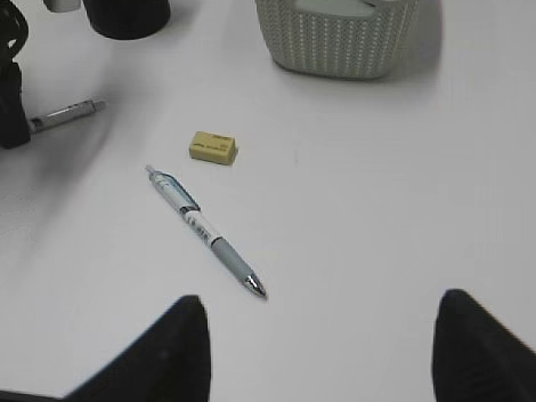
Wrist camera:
The gap between the jaw tips and the basket @ 340,30 is about 38.5 cm.
